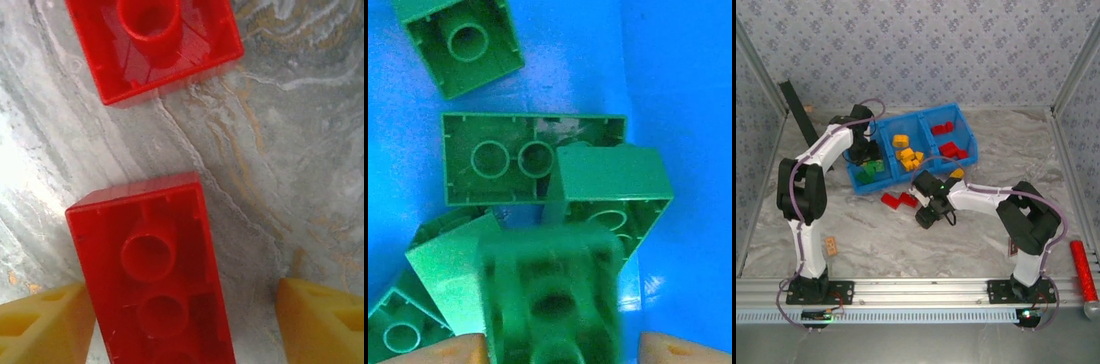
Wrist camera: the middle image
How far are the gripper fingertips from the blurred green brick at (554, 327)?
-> 17 mm
